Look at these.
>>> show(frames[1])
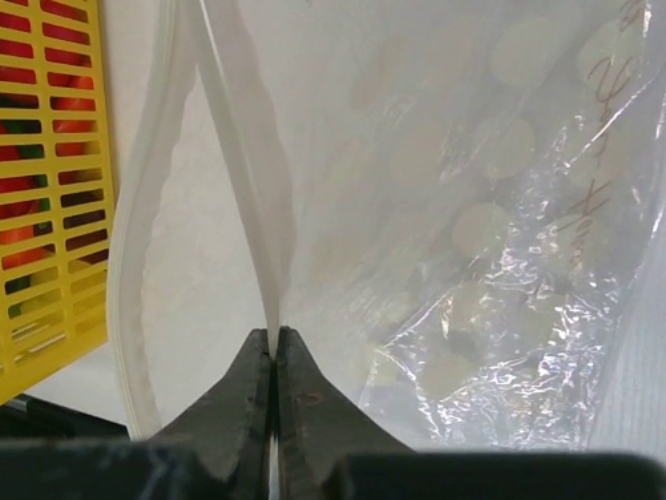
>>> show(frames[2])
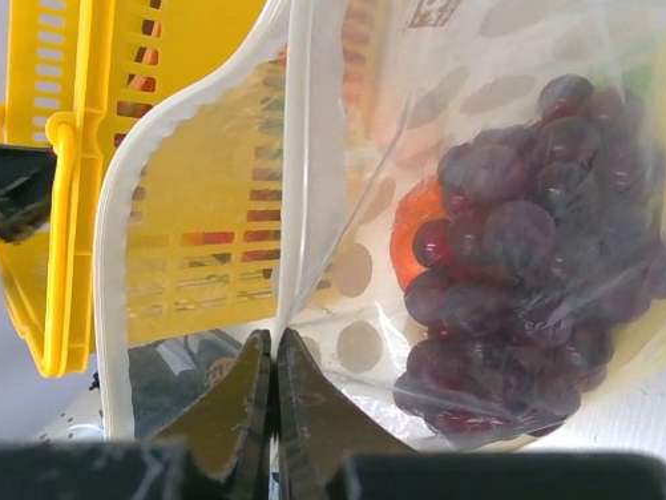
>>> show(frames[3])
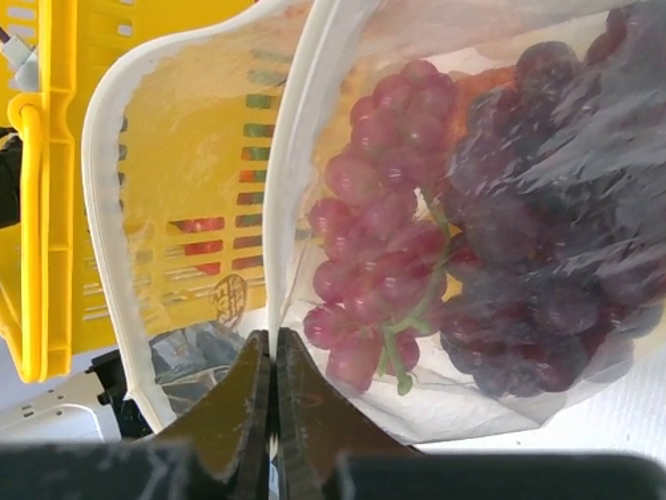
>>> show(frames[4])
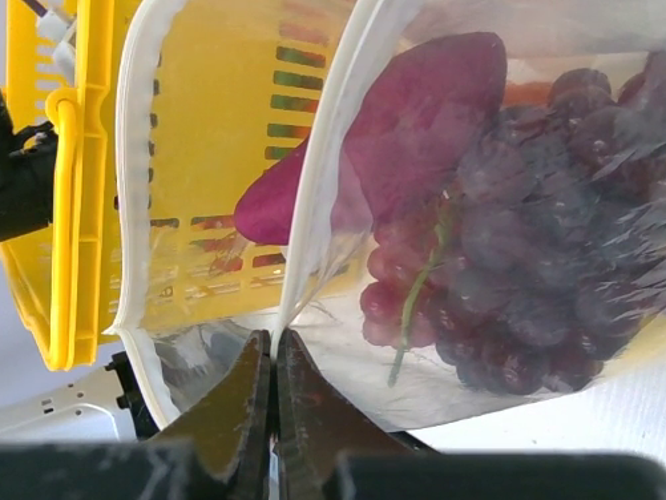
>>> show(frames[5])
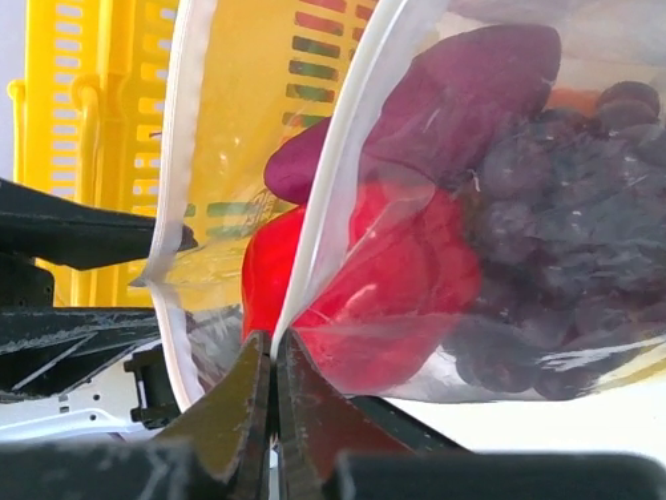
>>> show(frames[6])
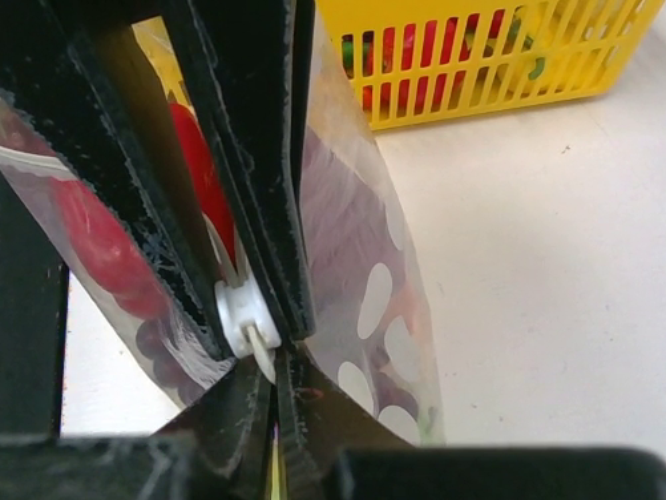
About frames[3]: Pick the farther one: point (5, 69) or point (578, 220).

Point (5, 69) is further.

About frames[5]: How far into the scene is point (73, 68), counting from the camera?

52.6 cm.

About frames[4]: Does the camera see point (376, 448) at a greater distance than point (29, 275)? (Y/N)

N.

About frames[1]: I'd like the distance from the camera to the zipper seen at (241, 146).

I'd estimate 36.7 cm.

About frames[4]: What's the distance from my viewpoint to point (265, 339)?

It's about 13.4 cm away.

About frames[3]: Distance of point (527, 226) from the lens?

Approximately 18.6 cm.

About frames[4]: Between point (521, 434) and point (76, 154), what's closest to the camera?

It looks like point (76, 154) is nearer.

